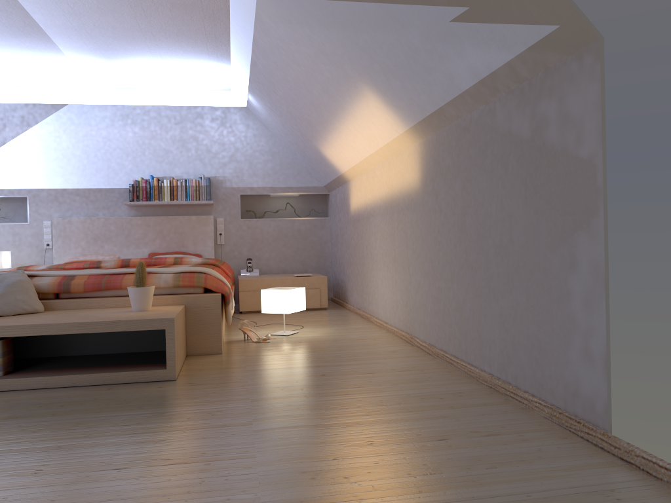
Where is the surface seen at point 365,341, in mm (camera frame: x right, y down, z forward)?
(195, 589, 3800)

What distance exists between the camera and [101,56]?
5.22 m

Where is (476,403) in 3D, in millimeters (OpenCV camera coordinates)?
(553, 597, 2287)

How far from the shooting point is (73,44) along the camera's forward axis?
16.1 feet

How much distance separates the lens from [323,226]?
665cm

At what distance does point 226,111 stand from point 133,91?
100 centimetres

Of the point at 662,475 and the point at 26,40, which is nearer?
the point at 662,475

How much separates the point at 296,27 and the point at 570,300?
244cm

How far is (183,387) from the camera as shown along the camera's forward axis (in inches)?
105

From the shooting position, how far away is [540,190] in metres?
2.11

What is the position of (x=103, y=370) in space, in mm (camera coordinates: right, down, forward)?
(-1132, 580, 2832)

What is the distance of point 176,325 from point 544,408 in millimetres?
1765

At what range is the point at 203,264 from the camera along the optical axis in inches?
210

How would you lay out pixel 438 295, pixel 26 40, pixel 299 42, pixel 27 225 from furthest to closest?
pixel 27 225
pixel 26 40
pixel 299 42
pixel 438 295

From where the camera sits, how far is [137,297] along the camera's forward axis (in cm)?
313

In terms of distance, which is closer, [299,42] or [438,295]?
[438,295]

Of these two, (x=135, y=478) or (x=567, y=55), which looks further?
(x=567, y=55)

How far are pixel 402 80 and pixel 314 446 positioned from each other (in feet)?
6.34

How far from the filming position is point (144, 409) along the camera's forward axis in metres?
2.33

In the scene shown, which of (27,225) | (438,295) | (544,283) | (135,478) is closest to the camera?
(135,478)

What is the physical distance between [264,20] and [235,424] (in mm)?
2801

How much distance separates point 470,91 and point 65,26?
347cm

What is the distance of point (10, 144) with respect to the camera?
6074 millimetres
